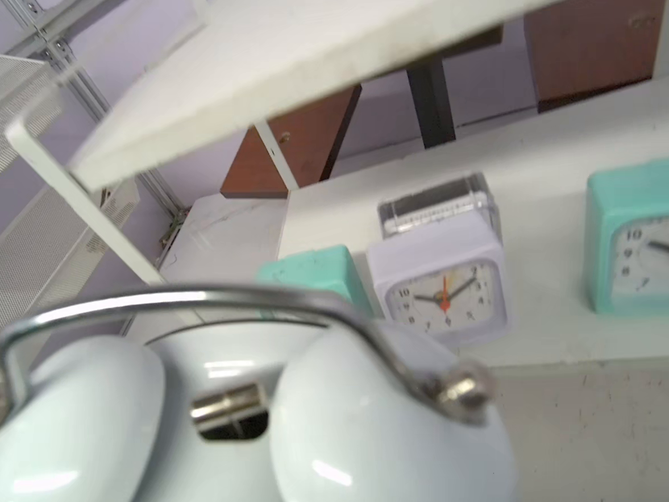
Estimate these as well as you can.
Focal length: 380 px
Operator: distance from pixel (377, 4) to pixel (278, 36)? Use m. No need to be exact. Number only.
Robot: 0.04
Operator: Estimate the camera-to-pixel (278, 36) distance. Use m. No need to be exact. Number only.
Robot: 0.14
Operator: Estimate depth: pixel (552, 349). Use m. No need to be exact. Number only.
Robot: 0.21
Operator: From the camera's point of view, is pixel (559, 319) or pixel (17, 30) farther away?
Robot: pixel (17, 30)
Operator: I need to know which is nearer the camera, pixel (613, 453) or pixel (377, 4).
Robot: pixel (377, 4)
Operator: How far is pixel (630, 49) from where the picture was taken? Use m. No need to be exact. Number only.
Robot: 0.34
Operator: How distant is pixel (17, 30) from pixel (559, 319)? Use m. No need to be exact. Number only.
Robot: 0.81
